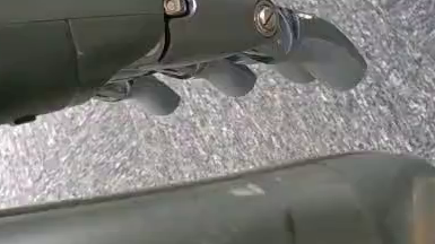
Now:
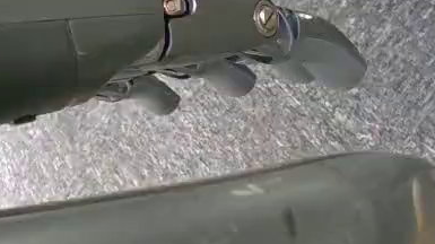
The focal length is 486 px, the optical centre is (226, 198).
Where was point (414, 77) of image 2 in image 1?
out of view
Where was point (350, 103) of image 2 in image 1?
[410, 67]
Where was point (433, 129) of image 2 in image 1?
out of view
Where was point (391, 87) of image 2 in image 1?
out of view
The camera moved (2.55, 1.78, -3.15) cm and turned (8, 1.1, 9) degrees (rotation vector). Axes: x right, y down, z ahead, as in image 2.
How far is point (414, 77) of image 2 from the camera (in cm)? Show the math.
Same point in image 1: out of view, so can't triangulate
Estimated depth ≈ 57.8 cm
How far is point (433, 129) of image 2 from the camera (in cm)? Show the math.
Same point in image 1: out of view, so can't triangulate
Estimated depth ≈ 56.1 cm
